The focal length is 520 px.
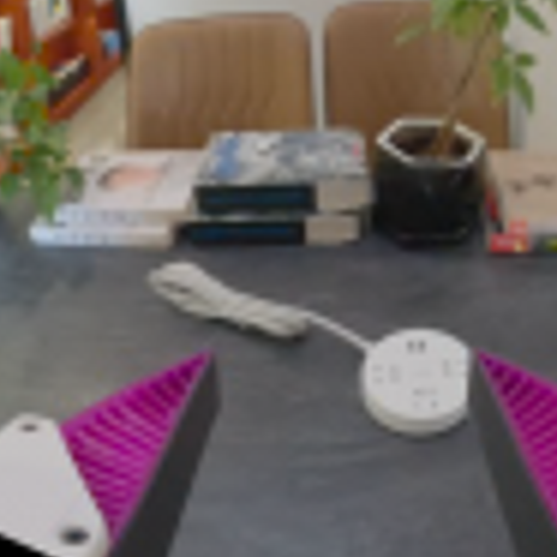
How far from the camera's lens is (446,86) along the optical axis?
3.464 feet

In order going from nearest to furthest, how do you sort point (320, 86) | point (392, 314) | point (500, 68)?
1. point (500, 68)
2. point (392, 314)
3. point (320, 86)

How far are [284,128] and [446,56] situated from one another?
0.392m

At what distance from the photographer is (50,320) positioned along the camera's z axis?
0.576m

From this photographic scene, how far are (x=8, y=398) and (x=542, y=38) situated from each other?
3.731ft

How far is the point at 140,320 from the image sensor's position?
0.568 m

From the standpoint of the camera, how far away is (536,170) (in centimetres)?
62.2

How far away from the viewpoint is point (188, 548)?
37.1cm

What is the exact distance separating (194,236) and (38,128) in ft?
0.869

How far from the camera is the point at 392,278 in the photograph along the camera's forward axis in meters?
0.581

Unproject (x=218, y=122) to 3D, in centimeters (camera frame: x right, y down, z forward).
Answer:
(-13.5, -33.3, 110.3)

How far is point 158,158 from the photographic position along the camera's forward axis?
74.0 cm

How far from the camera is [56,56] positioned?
3.016 metres

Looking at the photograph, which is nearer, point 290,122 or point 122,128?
point 290,122

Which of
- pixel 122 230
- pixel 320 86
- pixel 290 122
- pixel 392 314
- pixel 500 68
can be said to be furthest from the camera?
pixel 320 86

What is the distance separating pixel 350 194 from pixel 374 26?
1.989 feet

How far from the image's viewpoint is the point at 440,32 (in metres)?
1.004

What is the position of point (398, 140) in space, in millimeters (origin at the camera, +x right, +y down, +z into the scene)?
(145, -165, 610)

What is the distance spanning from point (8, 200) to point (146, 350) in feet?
1.454

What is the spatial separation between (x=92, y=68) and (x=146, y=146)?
2.659 meters

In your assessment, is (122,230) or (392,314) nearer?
(392,314)

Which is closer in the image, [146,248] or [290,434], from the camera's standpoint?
[290,434]

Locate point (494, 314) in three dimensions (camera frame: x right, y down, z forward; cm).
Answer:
(22.2, 4.5, 51.8)
